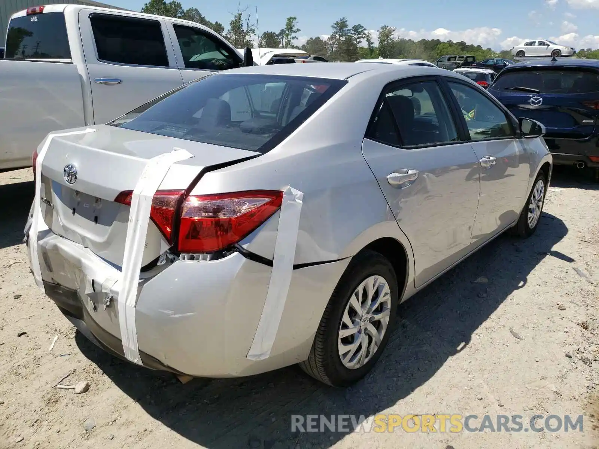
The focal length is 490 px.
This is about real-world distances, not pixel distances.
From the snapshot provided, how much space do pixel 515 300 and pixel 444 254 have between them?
0.94 m

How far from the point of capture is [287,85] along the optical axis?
2.80 metres

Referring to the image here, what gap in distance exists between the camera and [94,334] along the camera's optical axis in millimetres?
2230

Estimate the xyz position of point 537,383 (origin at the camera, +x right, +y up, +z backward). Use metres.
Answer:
(1.35, -0.90, -2.77)

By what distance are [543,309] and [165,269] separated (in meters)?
2.91

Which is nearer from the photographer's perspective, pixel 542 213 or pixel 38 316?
pixel 38 316

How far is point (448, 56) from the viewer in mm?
28219

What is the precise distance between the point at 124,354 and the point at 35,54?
475 centimetres

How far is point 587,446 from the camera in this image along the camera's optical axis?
7.69 ft

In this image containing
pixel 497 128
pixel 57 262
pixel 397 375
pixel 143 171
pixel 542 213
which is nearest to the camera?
pixel 143 171

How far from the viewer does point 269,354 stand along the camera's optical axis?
2104 mm

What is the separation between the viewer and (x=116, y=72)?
5.21 m

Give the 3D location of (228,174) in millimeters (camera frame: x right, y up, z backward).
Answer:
(-281, 201, -1946)

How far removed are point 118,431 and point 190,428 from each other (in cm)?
33

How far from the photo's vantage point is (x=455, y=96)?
3482 mm

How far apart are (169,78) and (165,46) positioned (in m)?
0.48

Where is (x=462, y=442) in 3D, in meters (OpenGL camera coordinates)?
(0.78, -1.04, -2.33)

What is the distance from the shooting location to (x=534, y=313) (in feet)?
11.6

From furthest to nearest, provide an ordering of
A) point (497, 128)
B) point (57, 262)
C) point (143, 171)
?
point (497, 128) → point (57, 262) → point (143, 171)

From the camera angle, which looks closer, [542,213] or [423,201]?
[423,201]

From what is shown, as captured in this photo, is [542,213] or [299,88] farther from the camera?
[542,213]

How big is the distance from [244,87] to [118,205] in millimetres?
1232

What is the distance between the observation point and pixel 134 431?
2.27 meters
